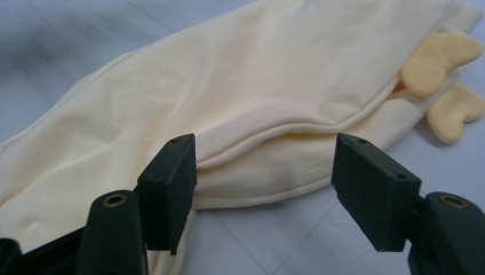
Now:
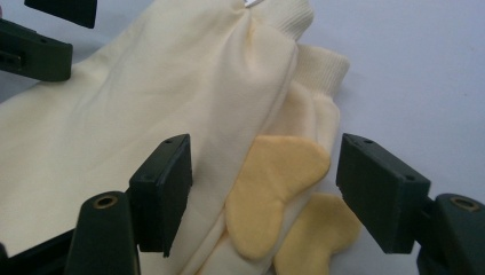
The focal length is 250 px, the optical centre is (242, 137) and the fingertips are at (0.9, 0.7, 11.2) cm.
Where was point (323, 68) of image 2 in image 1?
[464, 13]
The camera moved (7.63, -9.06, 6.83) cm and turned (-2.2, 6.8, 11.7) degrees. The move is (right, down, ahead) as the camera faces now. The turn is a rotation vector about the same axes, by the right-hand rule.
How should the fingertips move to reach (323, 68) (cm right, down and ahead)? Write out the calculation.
In image 1: (464, 13)
Lens distortion: small
With the camera's turn undone = (464, 13) rotated by (2.2, -6.8, -11.7) degrees = (392, -25)
Disparity in y = -25 - 68 = -93 px
Pixels from centre = -25 - 137 = -162 px
Depth = (focal length * move down - pixels from centre * move ahead) / disparity = (250 * (-9.06) - (-162) * 6.83) / (-93) = (-2265 - (-1106.46)) / (-93) = -1158.54 / (-93) = 12.5 cm
Right of the camera = (x - centre x) * depth / focal length = (323 - 242) * 12.5 / 250 = 4.0 cm
Down from the camera = (y - centre y) * depth / focal length = (68 - 137) * 12.5 / 250 = -3.5 cm
From the fingertips = (right, down, depth) - fingertips = (4.0, -3.5, 12.5) - (0.9, 0.7, 11.2) = (3.1, -4.2, 1.3) cm
If I closed now, would that point be between the fingertips? no
